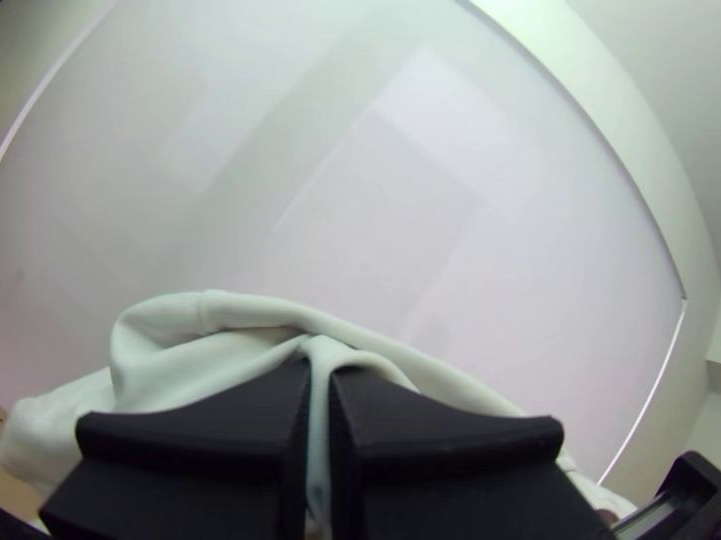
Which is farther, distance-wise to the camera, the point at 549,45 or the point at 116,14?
the point at 549,45

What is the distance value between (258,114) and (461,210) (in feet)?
1.297

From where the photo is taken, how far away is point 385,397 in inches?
2.66

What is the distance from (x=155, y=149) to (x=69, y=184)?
0.185 meters

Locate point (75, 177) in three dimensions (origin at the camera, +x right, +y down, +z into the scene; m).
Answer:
(-0.498, -0.171, 0.442)

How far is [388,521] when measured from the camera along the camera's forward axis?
33 mm

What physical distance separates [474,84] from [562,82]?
0.979 ft

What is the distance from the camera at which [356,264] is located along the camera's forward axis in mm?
568

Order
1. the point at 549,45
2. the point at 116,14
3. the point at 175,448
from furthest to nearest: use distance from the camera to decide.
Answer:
the point at 549,45
the point at 116,14
the point at 175,448

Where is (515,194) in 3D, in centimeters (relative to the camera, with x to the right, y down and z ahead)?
(31.8, -15.3, 64.5)

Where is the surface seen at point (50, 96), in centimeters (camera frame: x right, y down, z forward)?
(-60.5, -36.3, 41.3)

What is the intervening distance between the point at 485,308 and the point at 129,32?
0.898m

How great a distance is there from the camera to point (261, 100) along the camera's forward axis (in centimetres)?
52.3

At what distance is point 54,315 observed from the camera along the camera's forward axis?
0.435 metres

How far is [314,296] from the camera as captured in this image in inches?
21.76

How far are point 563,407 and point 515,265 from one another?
15.92 inches

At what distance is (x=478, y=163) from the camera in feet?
2.041

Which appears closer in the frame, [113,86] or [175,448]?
[175,448]

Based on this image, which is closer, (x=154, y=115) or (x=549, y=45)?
(x=154, y=115)

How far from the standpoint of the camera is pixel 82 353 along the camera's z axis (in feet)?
1.480

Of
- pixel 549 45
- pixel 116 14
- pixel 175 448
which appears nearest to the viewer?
pixel 175 448

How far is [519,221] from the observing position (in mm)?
648

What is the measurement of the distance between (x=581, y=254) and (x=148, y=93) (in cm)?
96.3
